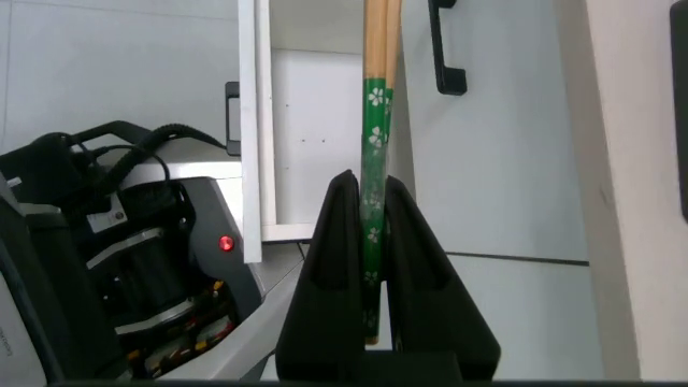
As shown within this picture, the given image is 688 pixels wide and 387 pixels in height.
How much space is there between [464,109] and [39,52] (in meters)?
1.012

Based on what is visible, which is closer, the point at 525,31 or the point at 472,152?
the point at 525,31

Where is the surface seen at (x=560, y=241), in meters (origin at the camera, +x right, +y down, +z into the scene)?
(0.130, 0.028, 0.206)

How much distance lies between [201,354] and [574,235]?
2.064 feet

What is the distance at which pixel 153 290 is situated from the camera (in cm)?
62.7

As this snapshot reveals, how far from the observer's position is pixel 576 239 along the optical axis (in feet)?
0.643

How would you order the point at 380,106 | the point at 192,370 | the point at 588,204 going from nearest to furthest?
the point at 380,106 < the point at 588,204 < the point at 192,370

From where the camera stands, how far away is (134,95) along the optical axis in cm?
84.6

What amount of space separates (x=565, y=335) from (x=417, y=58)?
29.3 centimetres

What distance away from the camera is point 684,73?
174 mm

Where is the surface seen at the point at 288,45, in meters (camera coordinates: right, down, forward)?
(-0.084, -0.237, 0.555)

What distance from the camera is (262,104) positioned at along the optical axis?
0.415m

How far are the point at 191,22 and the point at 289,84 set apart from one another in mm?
516

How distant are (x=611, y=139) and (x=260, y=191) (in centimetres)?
32.3

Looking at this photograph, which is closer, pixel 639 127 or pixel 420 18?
pixel 639 127

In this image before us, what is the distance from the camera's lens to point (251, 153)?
383mm

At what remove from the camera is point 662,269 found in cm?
16.5

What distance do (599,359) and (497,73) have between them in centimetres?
19.2

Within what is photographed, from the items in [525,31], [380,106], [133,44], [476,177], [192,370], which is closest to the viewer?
[380,106]

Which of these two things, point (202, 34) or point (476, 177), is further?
point (202, 34)

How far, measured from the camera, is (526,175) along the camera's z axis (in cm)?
23.2

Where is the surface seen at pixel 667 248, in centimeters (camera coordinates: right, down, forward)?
(15.7, 2.6, 16.7)

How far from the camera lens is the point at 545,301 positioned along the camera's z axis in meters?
0.216
